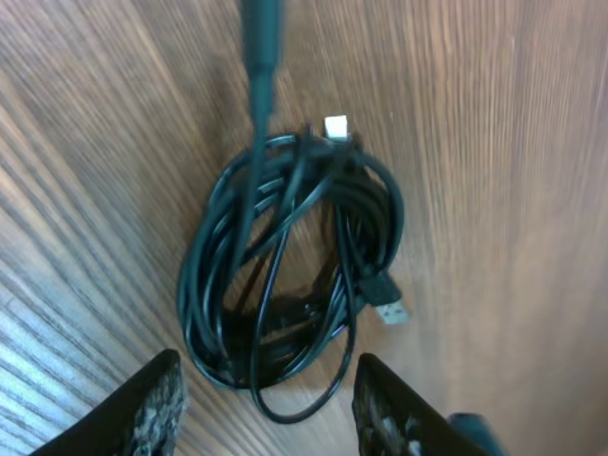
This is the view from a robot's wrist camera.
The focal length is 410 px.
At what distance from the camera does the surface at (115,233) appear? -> 13.3 centimetres.
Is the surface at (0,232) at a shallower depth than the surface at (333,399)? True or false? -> True.
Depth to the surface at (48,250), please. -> 12.5 centimetres.
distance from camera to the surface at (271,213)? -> 15.2 centimetres.
